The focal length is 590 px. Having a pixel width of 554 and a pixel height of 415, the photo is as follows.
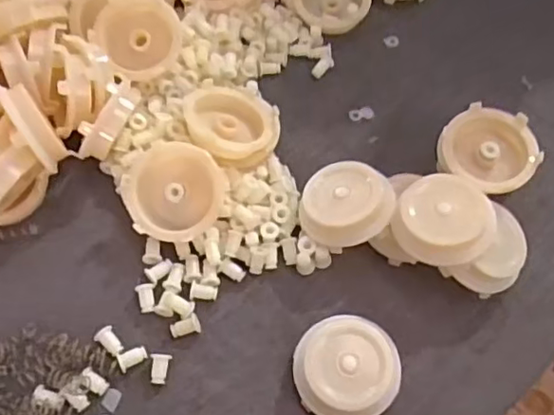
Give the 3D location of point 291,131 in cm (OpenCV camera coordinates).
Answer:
(1.0, -5.3, 40.9)

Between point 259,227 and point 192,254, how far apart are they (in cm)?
4.5

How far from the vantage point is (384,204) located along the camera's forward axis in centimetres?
34.5

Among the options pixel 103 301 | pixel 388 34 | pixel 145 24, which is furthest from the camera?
pixel 388 34

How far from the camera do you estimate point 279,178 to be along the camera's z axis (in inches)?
14.76

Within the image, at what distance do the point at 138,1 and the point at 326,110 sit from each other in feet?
0.480

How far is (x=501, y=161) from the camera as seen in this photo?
36.6 centimetres

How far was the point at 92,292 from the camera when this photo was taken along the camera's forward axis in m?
0.365

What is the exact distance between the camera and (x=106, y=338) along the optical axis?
342mm

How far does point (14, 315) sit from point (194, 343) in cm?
11.1

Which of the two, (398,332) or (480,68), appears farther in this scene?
(480,68)

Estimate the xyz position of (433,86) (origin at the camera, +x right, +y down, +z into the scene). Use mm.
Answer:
(113, -88, 425)

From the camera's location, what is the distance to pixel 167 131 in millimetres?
383

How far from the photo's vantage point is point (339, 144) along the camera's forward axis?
403 millimetres

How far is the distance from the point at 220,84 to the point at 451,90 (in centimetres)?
16.5

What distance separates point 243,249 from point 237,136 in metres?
0.075

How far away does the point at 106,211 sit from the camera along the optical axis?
386 millimetres

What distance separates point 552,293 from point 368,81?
192 mm

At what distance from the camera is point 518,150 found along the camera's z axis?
36.4cm

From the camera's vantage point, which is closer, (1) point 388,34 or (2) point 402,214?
(2) point 402,214

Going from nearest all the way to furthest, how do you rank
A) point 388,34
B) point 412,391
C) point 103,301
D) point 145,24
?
1. point 412,391
2. point 103,301
3. point 145,24
4. point 388,34

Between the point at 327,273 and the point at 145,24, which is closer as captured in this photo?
the point at 327,273

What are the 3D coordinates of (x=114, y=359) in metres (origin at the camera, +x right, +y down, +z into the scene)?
(-0.090, 0.085, 0.335)
